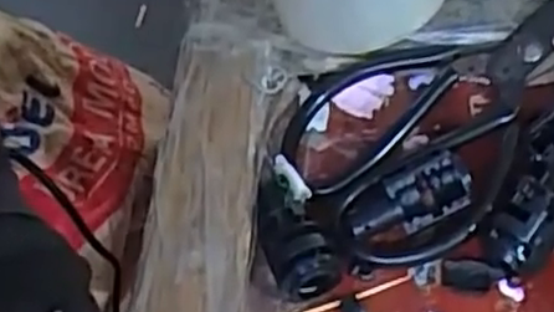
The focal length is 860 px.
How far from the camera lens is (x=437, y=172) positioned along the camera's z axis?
359 millimetres

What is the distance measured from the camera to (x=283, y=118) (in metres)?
0.402

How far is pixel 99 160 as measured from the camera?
787mm

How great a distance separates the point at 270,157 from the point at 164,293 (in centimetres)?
7.8

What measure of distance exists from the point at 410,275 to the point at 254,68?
0.126m

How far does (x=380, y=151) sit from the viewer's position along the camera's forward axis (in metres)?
0.377

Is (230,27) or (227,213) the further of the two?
(230,27)

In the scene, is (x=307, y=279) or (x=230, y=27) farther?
(x=230, y=27)

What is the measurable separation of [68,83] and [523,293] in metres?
0.506

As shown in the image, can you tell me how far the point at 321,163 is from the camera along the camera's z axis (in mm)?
394

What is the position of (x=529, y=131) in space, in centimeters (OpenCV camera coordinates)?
(11.4, -1.1, 38.1)

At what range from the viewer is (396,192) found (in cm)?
35.9

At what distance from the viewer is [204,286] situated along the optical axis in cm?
34.5

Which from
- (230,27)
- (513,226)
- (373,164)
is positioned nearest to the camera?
(513,226)

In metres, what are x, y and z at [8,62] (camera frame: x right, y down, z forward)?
(-0.210, -0.074, 0.688)

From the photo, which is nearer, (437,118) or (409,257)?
(409,257)

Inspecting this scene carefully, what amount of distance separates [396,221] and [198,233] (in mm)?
82

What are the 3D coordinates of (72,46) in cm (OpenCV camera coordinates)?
(-18.2, -9.9, 77.8)

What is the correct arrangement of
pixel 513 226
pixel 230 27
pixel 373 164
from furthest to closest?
pixel 230 27 > pixel 373 164 > pixel 513 226

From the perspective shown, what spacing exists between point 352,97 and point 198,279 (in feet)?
0.384

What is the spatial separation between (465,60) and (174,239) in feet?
0.505

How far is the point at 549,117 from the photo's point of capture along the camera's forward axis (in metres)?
0.376

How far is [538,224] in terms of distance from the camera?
1.101ft
